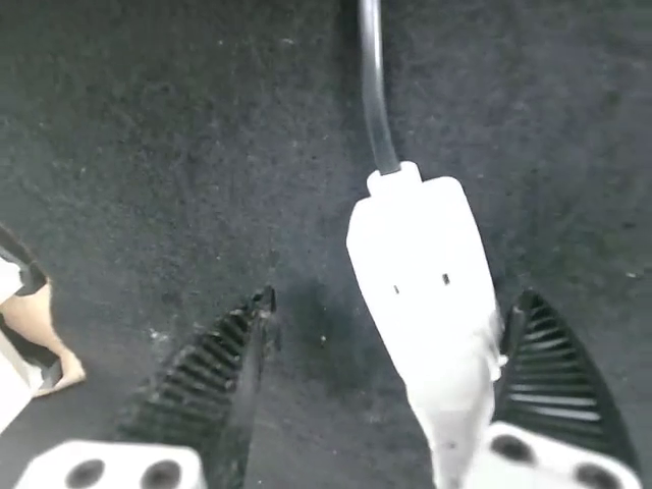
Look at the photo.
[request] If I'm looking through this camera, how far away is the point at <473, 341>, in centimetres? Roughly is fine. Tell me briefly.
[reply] The camera is separated from the point at <473, 341> by 11 cm.
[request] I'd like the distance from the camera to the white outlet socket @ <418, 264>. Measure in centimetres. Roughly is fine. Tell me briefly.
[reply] The white outlet socket @ <418, 264> sits 11 cm from the camera.
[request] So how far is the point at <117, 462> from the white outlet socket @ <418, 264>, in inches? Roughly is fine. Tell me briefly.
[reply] The distance from the point at <117, 462> to the white outlet socket @ <418, 264> is 3 in.
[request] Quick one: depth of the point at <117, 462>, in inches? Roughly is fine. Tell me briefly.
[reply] From where the picture was taken, the point at <117, 462> is about 3 in away.
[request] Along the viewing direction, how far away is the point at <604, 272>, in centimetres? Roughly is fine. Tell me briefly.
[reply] Looking through the camera, the point at <604, 272> is about 12 cm away.
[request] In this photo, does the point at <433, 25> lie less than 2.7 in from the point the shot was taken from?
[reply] No
